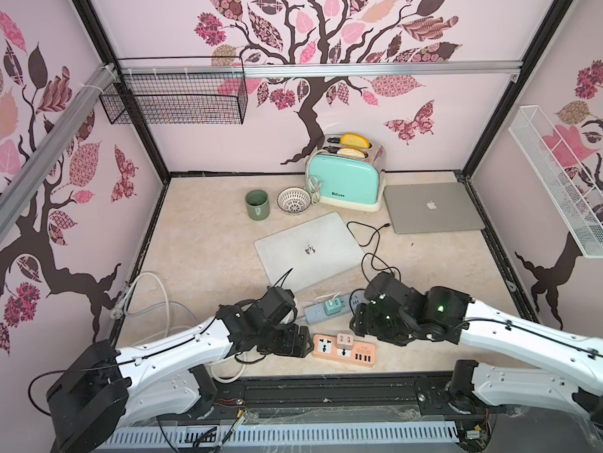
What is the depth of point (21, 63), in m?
0.637
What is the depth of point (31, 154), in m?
0.660
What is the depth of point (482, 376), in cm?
62.8
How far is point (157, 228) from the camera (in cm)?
107.3
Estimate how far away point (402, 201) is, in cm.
114.4
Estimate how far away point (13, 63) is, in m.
0.622
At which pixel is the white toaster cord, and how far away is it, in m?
(314, 187), 1.045 m
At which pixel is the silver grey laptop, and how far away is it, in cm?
(412, 208), 111.5 cm
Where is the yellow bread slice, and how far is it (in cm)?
(347, 140), 107.2 cm
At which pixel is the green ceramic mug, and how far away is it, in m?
(258, 201), 1.077 m
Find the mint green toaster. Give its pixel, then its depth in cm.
(349, 176), 102.2 cm
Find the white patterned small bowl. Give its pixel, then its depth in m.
(293, 200), 1.132 m
